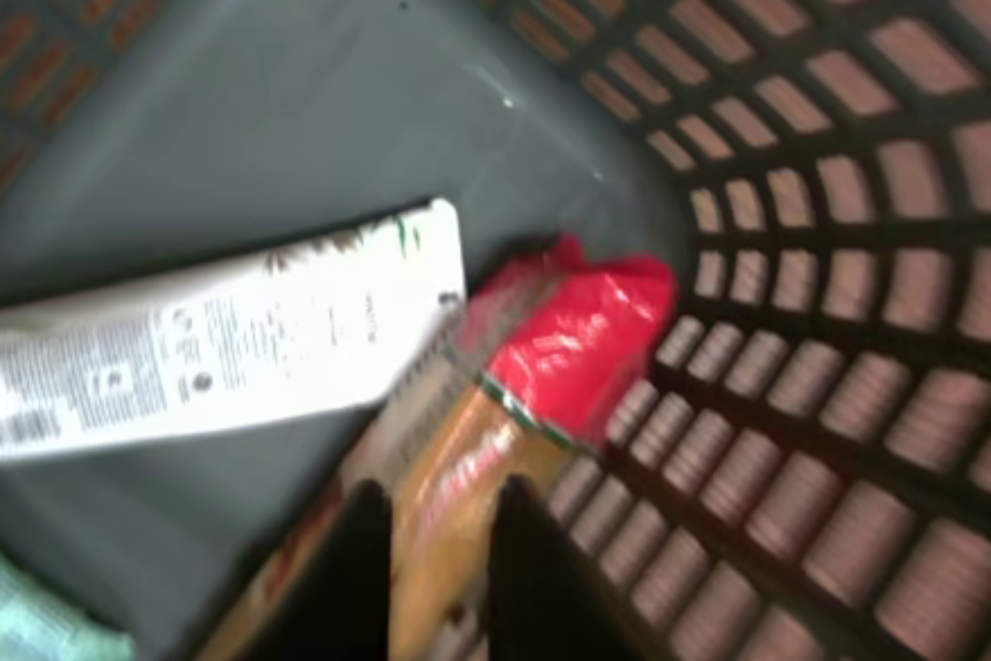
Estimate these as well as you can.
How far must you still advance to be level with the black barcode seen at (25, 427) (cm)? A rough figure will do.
12 cm from the fingertips.
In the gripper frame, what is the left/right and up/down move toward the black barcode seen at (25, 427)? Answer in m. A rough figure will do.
The gripper should go 0.13 m to the left and 0.08 m down.
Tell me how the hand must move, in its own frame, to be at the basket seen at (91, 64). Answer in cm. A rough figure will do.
The TCP reaches the basket seen at (91, 64) after a tool-frame translation of 12 cm to the left, 2 cm up and 18 cm forward.
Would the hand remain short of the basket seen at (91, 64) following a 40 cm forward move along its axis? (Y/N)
N
